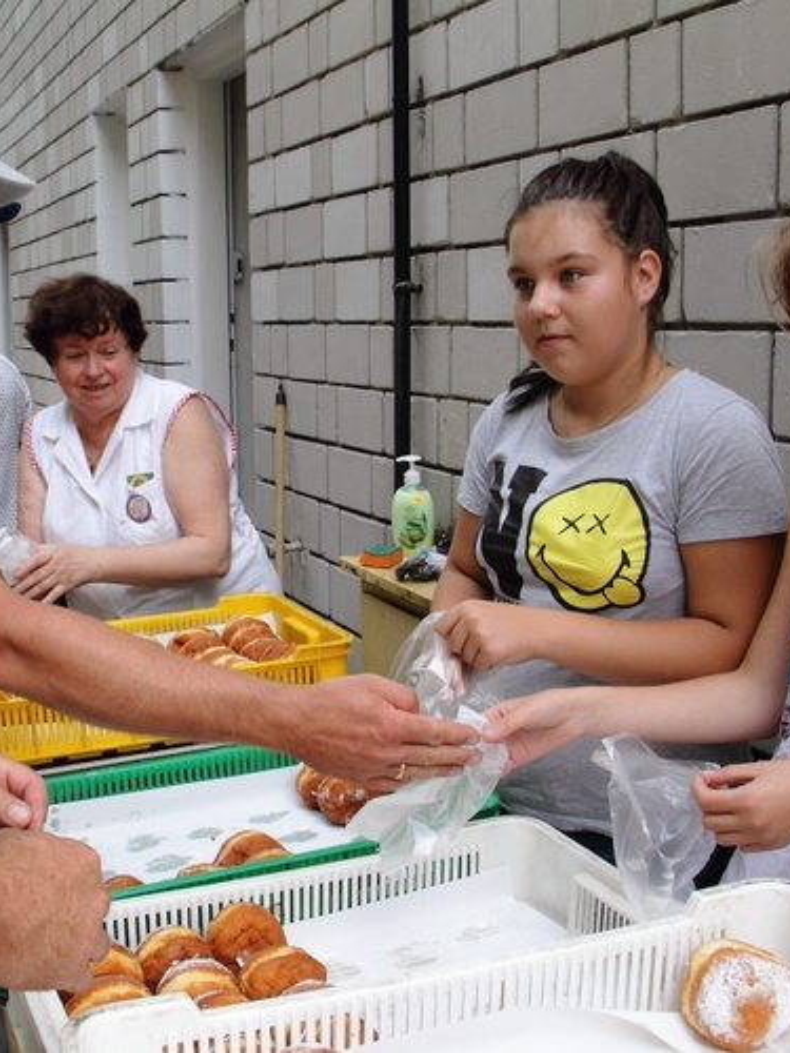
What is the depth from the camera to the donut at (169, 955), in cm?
170.1
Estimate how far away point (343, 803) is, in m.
2.355
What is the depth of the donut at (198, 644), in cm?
314.2
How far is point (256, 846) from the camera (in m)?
2.143
